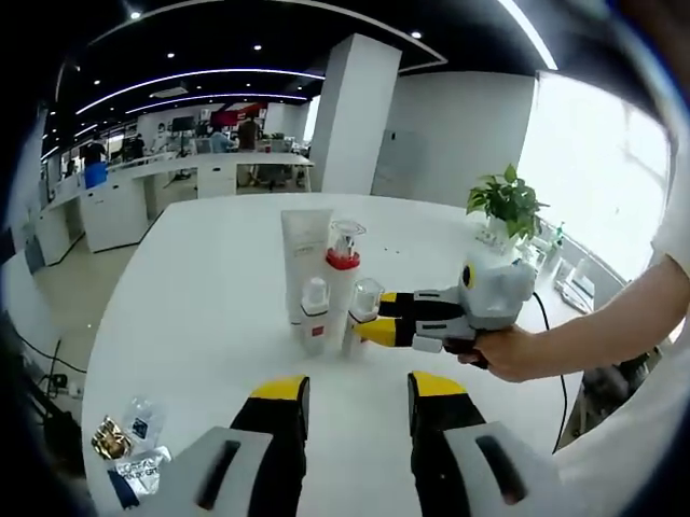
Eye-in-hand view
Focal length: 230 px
Query: For this image, is the camera closer to the surface at [176, 229] or not, when compared with the red collar at pixel [344, 261]?
Result: no
Query: Work out how far the white desk at pixel [194, 323] is from the camera's viewpoint.
Result: approximately 0.282 m
Query: Of the green plant at pixel [507, 199] and the tall white tube at pixel [304, 250], is the latter farther from the camera?
Result: no
Query: I want the depth gap: how far behind the red label at pixel [317, 332] is the surface at [352, 191]?
Result: approximately 2.477 m
Query: With the surface at [301, 283] as zero, what's the depth of the surface at [223, 304]?
Result: approximately 0.072 m
Query: What is the depth value of the surface at [455, 388]?
Result: approximately 0.085 m
Query: For this image, determine the depth of the surface at [235, 176].
Result: approximately 1.809 m
